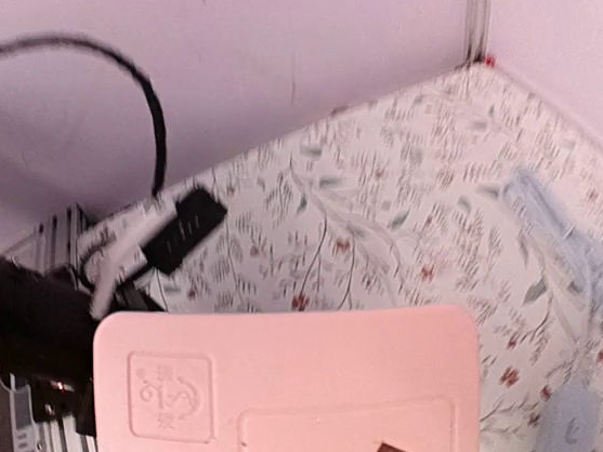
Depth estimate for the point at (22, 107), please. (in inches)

Around 14.0 inches.

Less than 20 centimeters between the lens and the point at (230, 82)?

Nope.

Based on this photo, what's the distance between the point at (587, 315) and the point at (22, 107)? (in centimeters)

Around 66.4 centimeters, point to point.

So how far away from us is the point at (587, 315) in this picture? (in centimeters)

Close to 26.5 centimeters.

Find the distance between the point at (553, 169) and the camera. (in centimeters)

The point at (553, 169) sits about 36.1 centimeters away.

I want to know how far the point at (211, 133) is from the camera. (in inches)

Close to 20.6 inches.

